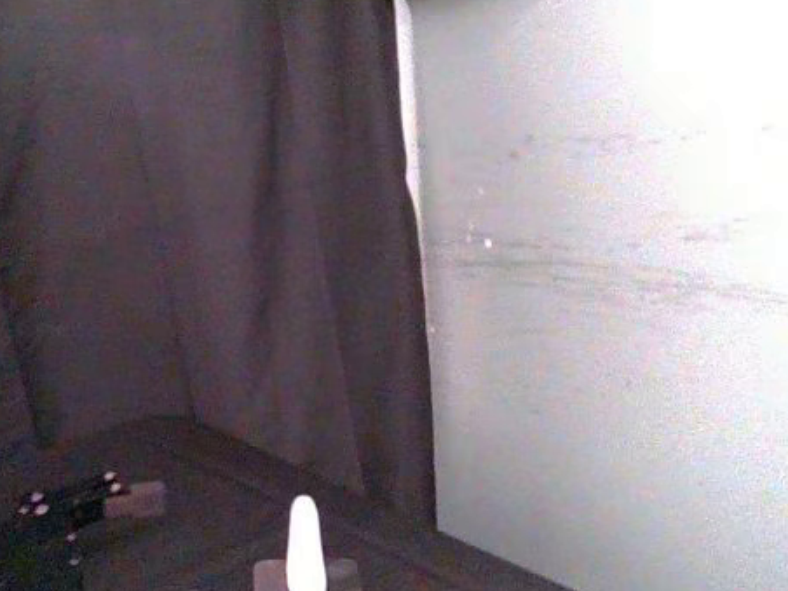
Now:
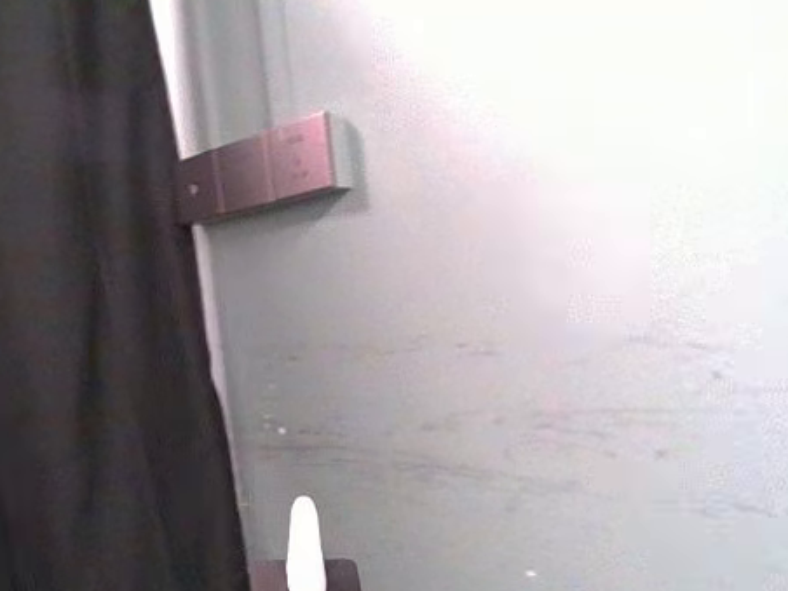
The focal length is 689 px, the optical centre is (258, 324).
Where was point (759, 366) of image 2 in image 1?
out of view
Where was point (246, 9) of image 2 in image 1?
out of view
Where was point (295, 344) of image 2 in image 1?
[518, 137]
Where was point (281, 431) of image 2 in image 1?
[487, 244]
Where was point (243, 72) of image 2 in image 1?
out of view
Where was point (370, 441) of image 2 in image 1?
[607, 255]
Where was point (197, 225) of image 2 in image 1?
out of view
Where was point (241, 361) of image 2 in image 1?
[442, 161]
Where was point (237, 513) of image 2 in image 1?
[424, 335]
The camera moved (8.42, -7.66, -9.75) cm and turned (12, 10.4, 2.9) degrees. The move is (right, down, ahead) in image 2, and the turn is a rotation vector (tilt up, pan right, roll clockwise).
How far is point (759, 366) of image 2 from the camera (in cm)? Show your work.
Match in image 1: out of view, so can't triangulate
Depth ≈ 57.6 cm
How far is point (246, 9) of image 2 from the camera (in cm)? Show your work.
Match in image 1: out of view, so can't triangulate
Depth ≈ 88.5 cm
